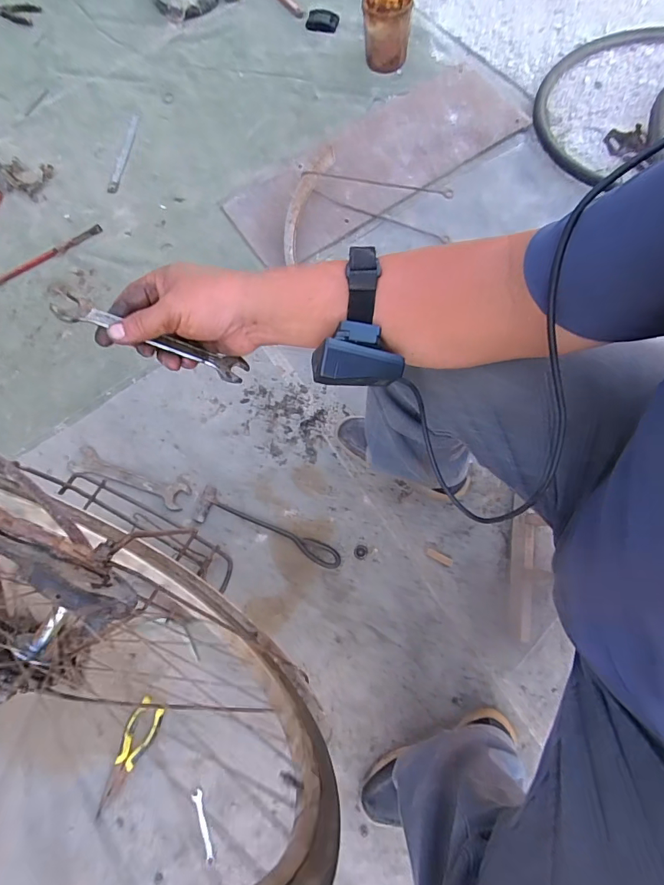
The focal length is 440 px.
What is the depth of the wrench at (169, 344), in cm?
37.0
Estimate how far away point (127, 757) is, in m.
0.751
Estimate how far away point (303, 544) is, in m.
0.849
